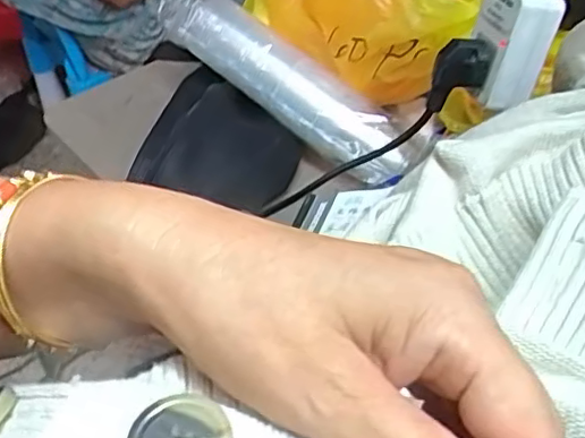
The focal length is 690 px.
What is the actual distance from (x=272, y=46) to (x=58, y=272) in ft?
1.674

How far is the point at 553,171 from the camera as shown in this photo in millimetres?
367

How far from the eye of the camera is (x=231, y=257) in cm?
18.0

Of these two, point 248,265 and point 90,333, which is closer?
point 248,265

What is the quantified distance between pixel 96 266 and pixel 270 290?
0.059 m

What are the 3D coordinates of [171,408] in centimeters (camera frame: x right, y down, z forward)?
(-3.1, 4.8, 17.6)

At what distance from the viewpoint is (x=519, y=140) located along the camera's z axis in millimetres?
371

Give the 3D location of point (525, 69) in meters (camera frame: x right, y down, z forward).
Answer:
(0.170, -0.109, 0.500)

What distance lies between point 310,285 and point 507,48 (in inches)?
14.38

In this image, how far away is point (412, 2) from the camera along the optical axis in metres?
0.603

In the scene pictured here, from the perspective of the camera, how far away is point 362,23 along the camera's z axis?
63.6 centimetres

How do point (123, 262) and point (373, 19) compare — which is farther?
point (373, 19)

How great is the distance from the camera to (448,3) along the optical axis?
0.588 meters

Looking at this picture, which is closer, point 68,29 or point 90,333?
point 90,333

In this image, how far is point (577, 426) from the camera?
277 millimetres

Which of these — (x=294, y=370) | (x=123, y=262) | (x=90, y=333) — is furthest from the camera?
(x=90, y=333)

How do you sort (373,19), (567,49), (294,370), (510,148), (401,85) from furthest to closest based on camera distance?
(401,85), (373,19), (567,49), (510,148), (294,370)

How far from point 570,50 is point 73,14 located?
0.966 m

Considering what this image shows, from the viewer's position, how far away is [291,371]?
16.6 cm

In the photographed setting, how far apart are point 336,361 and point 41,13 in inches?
47.69

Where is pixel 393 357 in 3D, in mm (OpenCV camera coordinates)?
(25, 34, 171)

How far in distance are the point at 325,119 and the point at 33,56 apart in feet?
3.463

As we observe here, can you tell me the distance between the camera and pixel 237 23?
713 millimetres
